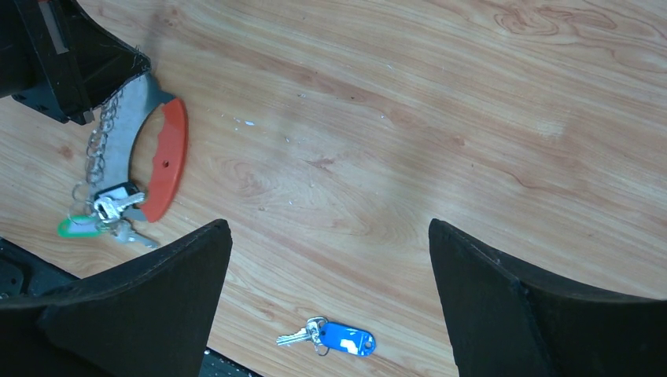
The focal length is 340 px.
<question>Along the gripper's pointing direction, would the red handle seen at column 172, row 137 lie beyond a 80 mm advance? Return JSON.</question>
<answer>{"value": true}</answer>
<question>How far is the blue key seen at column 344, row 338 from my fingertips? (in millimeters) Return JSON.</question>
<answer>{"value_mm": 179}</answer>
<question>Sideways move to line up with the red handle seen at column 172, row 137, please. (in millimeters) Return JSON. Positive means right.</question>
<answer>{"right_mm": -140}</answer>
